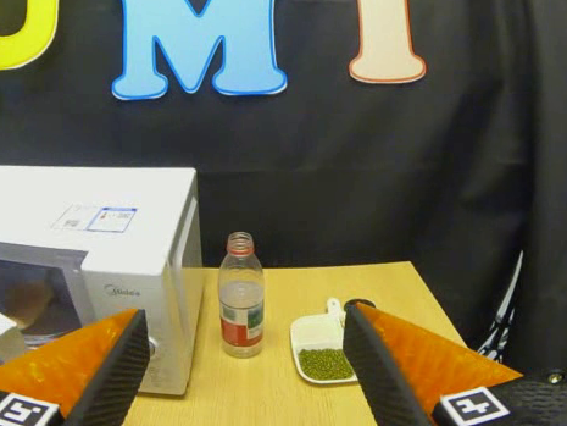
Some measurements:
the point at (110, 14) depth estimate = 58.8 cm.
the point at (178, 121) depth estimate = 69.3 cm.
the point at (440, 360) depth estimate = 10.6 cm.
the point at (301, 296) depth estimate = 65.5 cm.
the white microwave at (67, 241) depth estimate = 33.8 cm.
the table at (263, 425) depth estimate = 40.2 cm.
